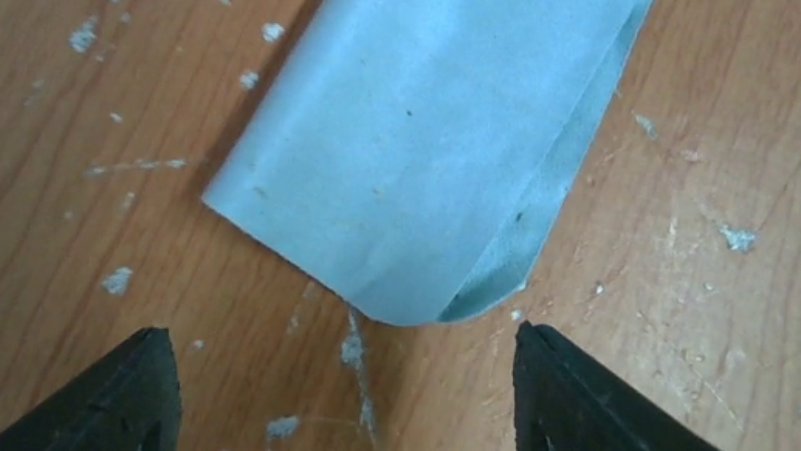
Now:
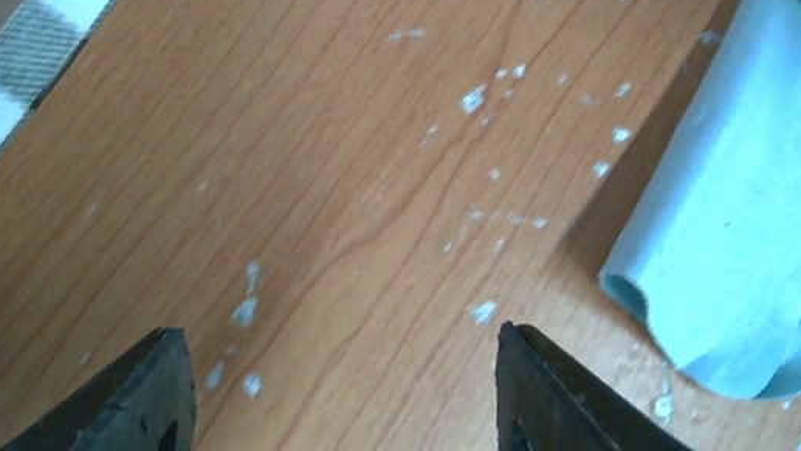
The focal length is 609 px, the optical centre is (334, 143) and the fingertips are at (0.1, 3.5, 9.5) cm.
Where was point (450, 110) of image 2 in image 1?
[56, 56]
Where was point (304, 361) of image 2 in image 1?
out of view
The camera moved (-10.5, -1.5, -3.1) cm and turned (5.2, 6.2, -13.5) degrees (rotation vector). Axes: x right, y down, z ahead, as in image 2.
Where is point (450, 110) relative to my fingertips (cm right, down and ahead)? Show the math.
Same point in image 1: (56, 56)
Lens distortion: small
Without the rotation = (56, 56) rotated by (-5.2, -6.2, 13.5) degrees = (0, 35)
Parallax in x = 0 − 450 = -450 px
Pixels from centre = 0 − 334 = -334 px
Depth = (focal length × move right − pixels from centre × move ahead) ÷ parallax = (609 × (-10.5) − (-334) × (-3.1)) ÷ (-450) = (-6394.5 − 1035.4) ÷ (-450) = -7429.9 ÷ (-450) = 16.5 cm
Right of the camera = (x − centre x) × depth ÷ focal length = (450 − 334) × 16.5 ÷ 609 = 3.1 cm
Down from the camera = (y − centre y) × depth ÷ focal length = (110 − 143) × 16.5 ÷ 609 = -0.9 cm
Offset = (right, down, depth) − fingertips = (3.1, -0.9, 16.5) − (0.1, 3.5, 9.5) = (3.0, -4.4, 7.0) cm
Would the fingertips close on that exact spot? no
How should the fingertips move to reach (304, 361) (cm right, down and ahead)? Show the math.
Same point in image 1: out of view, so can't triangulate
Depth ≈ 14.5 cm
Right of the camera = (x − centre x) × depth ÷ focal length = (304 − 334) × 14.5 ÷ 609 = -0.7 cm
Down from the camera = (y − centre y) × depth ÷ focal length = (361 − 143) × 14.5 ÷ 609 = 5.2 cm
Offset = (right, down, depth) − fingertips = (-0.7, 5.2, 14.5) − (0.1, 3.5, 9.5) = (-0.8, 1.7, 5.0) cm
Would the fingertips close on that exact spot? no
